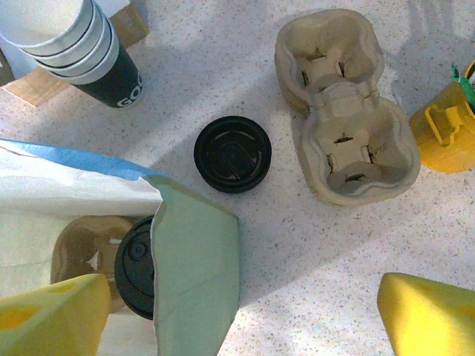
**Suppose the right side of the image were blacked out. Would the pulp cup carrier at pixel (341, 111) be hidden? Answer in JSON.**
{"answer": "yes"}

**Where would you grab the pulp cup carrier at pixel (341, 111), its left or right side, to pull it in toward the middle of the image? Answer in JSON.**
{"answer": "left"}

